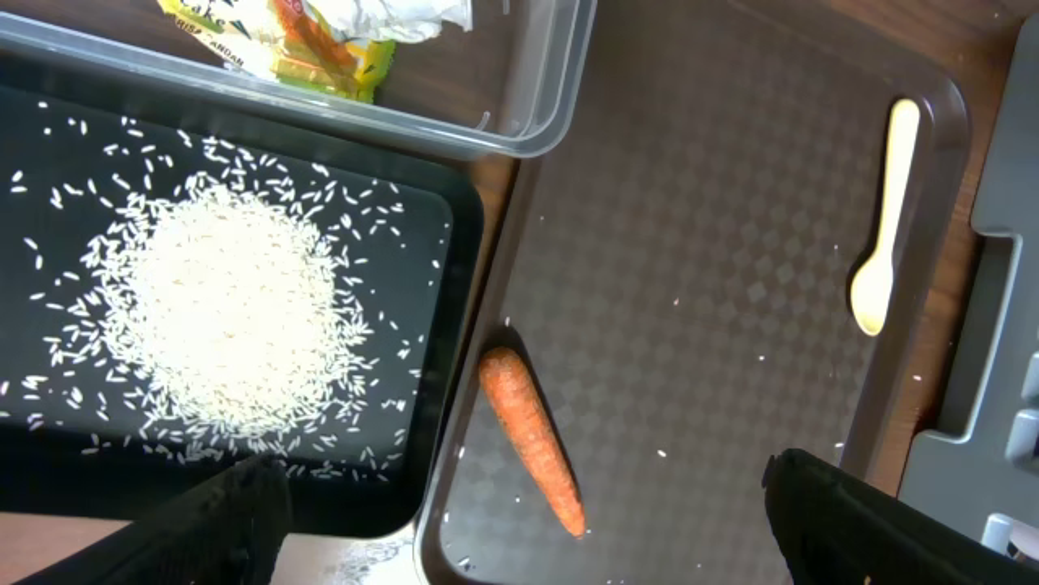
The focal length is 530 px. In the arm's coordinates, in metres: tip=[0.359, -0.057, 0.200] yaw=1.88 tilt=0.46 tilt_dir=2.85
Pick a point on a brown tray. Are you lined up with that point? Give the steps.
Brown tray: pixel (690, 221)
Going straight down, the gripper lands at: (421, 324)
Gap right in the image ~ 0.166 m
Gap up in the image ~ 0.059 m
Image right, in the arm's axes = (cos(yaw), sin(yaw)) = (cos(1.88), sin(1.88)) = (-0.304, 0.953)
Image up, in the arm's axes = (-sin(yaw), cos(yaw)) = (-0.953, -0.304)
Move = gap right * image right + gap up * image up = 0.166 * (-0.304, 0.953) + 0.059 * (-0.953, -0.304) = (-0.107, 0.140) m
Target = tip + move = (0.359, -0.057) + (-0.107, 0.140) = (0.252, 0.083) m
Distance to move = sqrt((-0.107)**2 + 0.140**2) = 0.176 m
Lined up (within 0.02 m)? 0.176 >= 0.02, so no
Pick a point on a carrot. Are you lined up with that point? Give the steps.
Carrot: pixel (507, 381)
Going straight down, the gripper lands at: (421, 324)
Gap right in the image ~ 0.046 m
Gap up in the image ~ -0.031 m
Image right, in the arm's axes = (cos(yaw), sin(yaw)) = (cos(1.88), sin(1.88)) = (-0.304, 0.953)
Image up, in the arm's axes = (-sin(yaw), cos(yaw)) = (-0.953, -0.304)
Move = gap right * image right + gap up * image up = 0.046 * (-0.304, 0.953) + (-0.031) * (-0.953, -0.304) = (0.016, 0.053) m
Target = tip + move = (0.359, -0.057) + (0.016, 0.053) = (0.375, -0.004) m
Distance to move = sqrt(0.016**2 + 0.053**2) = 0.055 m
Lined up (within 0.02 m)? 0.055 >= 0.02, so no
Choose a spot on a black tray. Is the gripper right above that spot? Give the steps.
Black tray: pixel (56, 481)
Going straight down, the gripper lands at: (421, 324)
Gap right in the image ~ -0.171 m
Gap up in the image ~ -0.068 m
Image right, in the arm's axes = (cos(yaw), sin(yaw)) = (cos(1.88), sin(1.88)) = (-0.304, 0.953)
Image up, in the arm's axes = (-sin(yaw), cos(yaw)) = (-0.953, -0.304)
Move = gap right * image right + gap up * image up = -0.171 * (-0.304, 0.953) + (-0.068) * (-0.953, -0.304) = (0.117, -0.142) m
Target = tip + move = (0.359, -0.057) + (0.117, -0.142) = (0.476, -0.199) m
Distance to move = sqrt(0.117**2 + (-0.142)**2) = 0.184 m
Lined up (within 0.02 m)? 0.184 >= 0.02, so no
